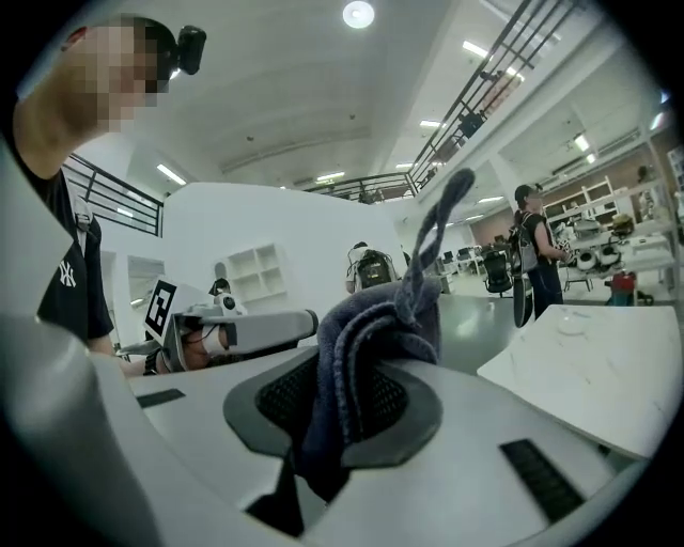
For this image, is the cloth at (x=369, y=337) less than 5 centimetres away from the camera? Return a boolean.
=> false
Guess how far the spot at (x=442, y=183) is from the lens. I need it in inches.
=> 121.9 inches
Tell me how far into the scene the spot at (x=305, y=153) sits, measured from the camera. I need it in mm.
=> 4708 millimetres
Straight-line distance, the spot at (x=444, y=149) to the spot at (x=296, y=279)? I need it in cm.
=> 419.6 centimetres
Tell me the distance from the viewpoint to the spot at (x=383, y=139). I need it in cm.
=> 444.3 centimetres
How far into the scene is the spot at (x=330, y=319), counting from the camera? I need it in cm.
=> 9.8 centimetres
